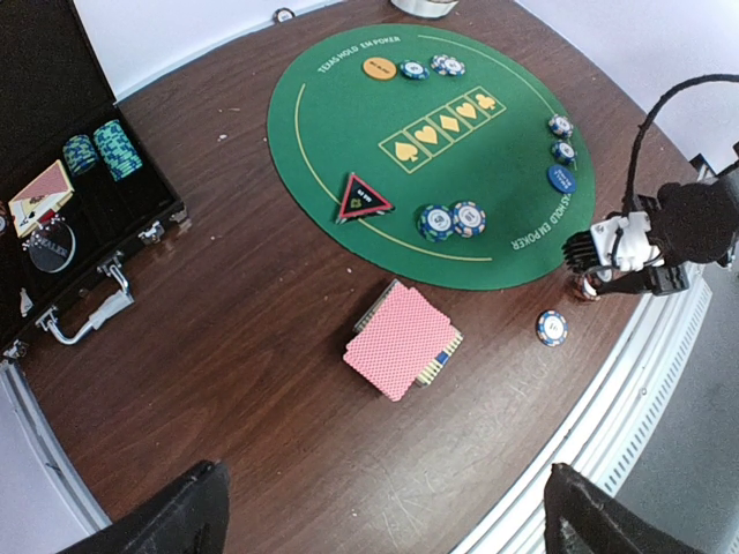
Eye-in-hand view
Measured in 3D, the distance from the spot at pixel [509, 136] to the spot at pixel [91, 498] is 68.6 cm.
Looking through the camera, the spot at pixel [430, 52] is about 55.0 cm away.
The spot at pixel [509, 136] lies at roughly 51.4 cm from the camera.
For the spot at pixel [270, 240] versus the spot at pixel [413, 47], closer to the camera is the spot at pixel [270, 240].
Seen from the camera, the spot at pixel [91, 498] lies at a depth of 27.8 cm.
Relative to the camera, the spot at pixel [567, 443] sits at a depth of 38.3 cm.
